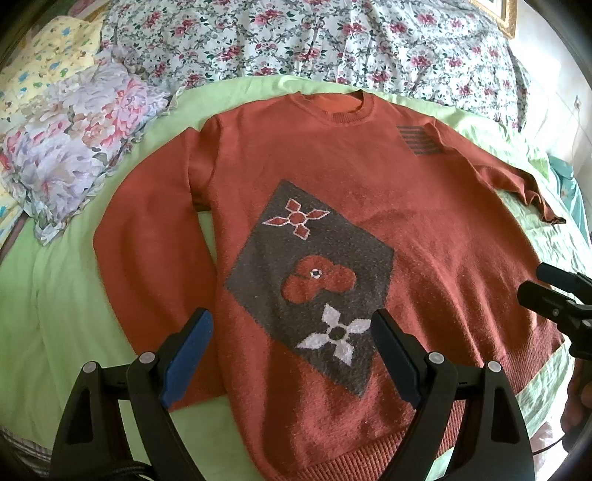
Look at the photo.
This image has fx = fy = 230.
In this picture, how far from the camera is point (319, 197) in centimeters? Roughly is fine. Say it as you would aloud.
twenty-eight centimetres
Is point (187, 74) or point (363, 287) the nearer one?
point (363, 287)
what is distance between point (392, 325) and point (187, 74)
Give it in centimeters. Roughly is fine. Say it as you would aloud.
sixty-one centimetres
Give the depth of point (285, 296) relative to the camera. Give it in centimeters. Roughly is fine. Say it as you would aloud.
twenty-one centimetres
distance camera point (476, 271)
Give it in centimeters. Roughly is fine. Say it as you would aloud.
twenty-one centimetres
